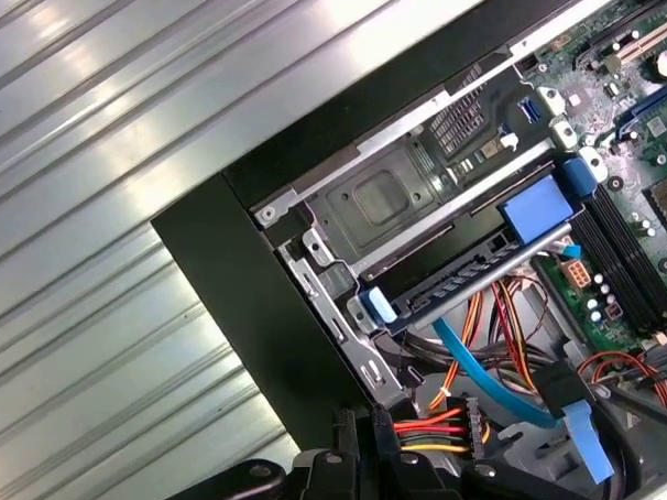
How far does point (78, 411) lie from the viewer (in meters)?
0.349

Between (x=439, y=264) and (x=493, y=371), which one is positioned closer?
(x=439, y=264)

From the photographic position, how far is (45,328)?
0.351 meters

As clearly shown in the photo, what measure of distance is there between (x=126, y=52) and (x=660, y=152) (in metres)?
0.429

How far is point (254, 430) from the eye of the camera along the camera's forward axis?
34.8 centimetres

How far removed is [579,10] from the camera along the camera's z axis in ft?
0.601

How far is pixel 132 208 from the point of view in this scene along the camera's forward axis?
0.353 metres

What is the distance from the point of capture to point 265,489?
3.66 inches

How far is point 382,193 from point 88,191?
0.237 metres

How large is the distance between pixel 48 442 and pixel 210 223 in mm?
301

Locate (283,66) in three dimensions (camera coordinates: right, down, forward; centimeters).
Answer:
(-4.0, -14.8, 35.4)

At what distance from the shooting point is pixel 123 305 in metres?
0.352

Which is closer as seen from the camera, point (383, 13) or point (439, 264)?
point (439, 264)

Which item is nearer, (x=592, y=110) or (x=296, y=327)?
(x=296, y=327)

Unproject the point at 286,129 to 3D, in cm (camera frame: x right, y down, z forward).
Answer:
(-1.9, -4.8, 17.6)

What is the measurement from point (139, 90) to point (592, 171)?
0.330 m

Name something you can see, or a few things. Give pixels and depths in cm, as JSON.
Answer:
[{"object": "disk", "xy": [460, 280], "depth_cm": 19.9}]

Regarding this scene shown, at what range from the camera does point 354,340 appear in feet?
0.591
